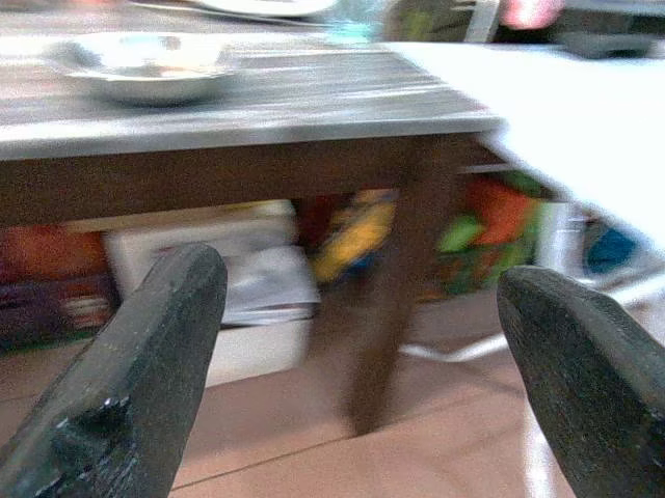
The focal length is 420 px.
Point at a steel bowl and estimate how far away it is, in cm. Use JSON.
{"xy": [132, 67], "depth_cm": 39.4}
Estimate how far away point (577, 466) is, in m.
0.072
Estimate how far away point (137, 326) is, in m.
0.067
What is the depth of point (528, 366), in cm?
8.8
